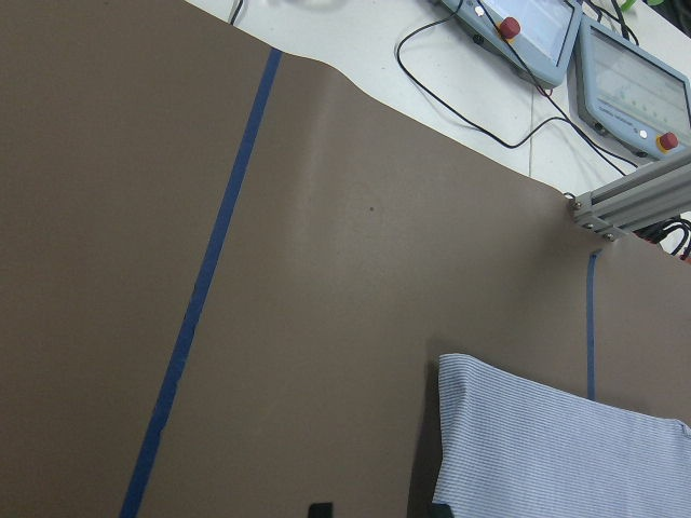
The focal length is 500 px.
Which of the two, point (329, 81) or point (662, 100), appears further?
point (662, 100)

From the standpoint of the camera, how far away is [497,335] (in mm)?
471

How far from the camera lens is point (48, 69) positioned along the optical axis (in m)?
0.353

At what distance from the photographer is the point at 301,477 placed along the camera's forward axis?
13.83 inches

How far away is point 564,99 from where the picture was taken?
815 mm

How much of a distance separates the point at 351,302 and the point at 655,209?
34.3cm

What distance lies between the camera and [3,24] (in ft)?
1.141

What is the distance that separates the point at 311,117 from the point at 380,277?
0.510ft

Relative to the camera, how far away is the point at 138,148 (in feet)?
1.202

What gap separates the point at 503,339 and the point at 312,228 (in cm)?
21.2

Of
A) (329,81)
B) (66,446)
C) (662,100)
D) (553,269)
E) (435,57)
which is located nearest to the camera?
(66,446)

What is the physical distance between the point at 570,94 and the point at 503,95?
0.157 m

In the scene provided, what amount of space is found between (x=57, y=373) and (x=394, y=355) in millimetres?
242

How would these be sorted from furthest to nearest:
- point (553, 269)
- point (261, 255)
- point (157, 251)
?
1. point (553, 269)
2. point (261, 255)
3. point (157, 251)

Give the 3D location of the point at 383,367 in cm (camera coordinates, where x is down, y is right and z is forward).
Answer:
(8.5, 3.1, 40.6)

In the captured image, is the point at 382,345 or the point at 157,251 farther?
the point at 382,345

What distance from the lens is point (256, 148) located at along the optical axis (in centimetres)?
41.1

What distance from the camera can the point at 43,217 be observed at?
0.324m

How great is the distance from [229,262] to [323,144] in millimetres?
143

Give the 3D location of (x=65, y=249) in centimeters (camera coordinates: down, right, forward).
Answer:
(-0.8, -18.2, 32.5)

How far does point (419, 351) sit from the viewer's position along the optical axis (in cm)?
42.7

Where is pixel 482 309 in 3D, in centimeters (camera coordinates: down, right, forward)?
(4.4, 12.8, 47.2)

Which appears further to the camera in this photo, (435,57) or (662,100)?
(662,100)
